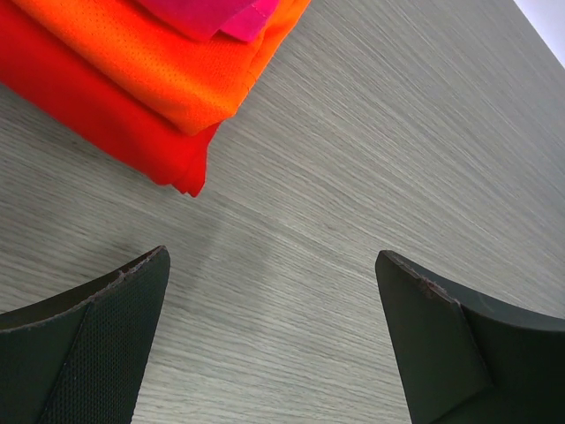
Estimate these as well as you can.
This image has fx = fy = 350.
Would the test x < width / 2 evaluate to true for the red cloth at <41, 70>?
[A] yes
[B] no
[A] yes
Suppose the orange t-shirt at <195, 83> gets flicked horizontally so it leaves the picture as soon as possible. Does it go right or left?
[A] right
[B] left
[B] left
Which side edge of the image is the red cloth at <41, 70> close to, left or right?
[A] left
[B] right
[A] left
